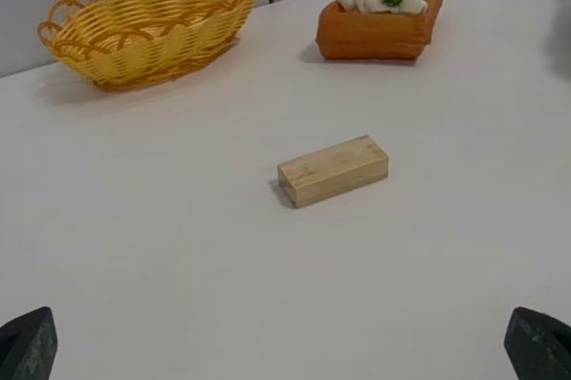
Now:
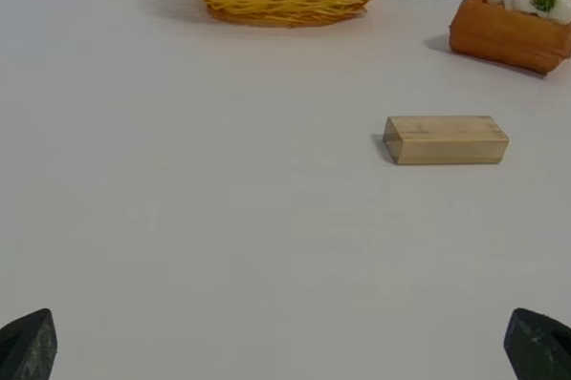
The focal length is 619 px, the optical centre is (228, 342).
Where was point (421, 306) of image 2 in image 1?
[341, 355]
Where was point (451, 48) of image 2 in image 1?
[324, 57]
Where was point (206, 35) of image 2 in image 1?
[97, 112]
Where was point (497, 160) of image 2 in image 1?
[385, 176]
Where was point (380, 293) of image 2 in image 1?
[303, 352]
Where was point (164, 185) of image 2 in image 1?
[97, 295]
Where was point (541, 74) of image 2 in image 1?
[411, 61]
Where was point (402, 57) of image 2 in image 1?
[281, 81]
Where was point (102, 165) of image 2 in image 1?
[38, 290]
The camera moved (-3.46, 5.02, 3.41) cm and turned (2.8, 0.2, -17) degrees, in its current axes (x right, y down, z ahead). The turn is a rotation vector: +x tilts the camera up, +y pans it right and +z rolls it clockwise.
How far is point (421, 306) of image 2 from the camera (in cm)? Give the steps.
Same point in image 1: (341, 355)
Lens distortion: small
With the camera's turn undone = (341, 355) rotated by (-2.8, -0.2, 17) degrees = (326, 417)
Parallax in y = 417 - 306 = 111 px
Pixels from centre = 417 - 342 = 75 px
Depth = (focal length × move down - pixels from centre × move ahead) / parallax = (619 × 5.02 - 75 × 3.41) / 111 = (3107.38 - 255.75) / 111 = 2851.63 / 111 = 25.7 cm
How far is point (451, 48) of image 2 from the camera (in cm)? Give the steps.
Same point in image 1: (324, 57)
Lens distortion: small
With the camera's turn undone = (324, 57) rotated by (-2.8, -0.2, 17) degrees = (393, 132)
Parallax in y = 132 - 48 = 84 px
Pixels from centre = 132 - 342 = -210 px
Depth = (focal length × move down - pixels from centre × move ahead) / parallax = (619 × 5.02 - (-210) × 3.41) / 84 = (3107.38 - (-716.1)) / 84 = 3823.48 / 84 = 45.5 cm
